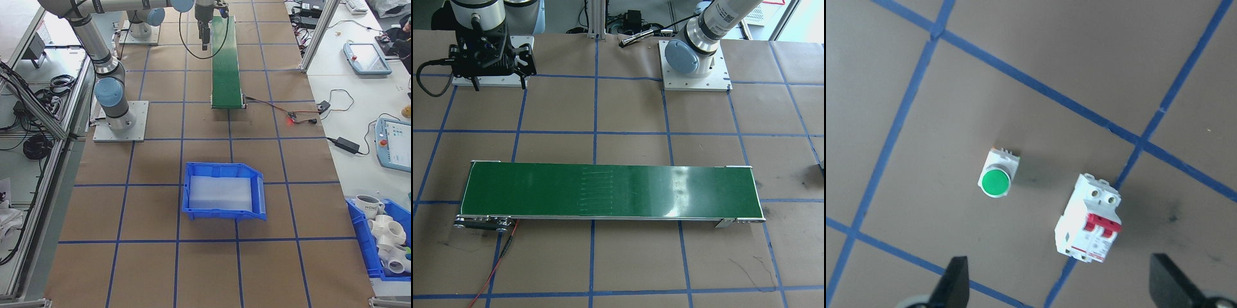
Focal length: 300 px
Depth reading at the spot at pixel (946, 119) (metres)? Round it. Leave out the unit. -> 0.31
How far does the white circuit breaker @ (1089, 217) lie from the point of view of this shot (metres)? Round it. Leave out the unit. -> 0.26
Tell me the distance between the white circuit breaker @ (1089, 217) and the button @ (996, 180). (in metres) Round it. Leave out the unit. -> 0.09
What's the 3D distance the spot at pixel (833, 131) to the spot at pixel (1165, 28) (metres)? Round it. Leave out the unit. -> 0.35
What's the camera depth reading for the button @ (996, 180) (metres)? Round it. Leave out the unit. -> 0.26
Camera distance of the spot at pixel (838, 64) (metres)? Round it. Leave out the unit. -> 0.29
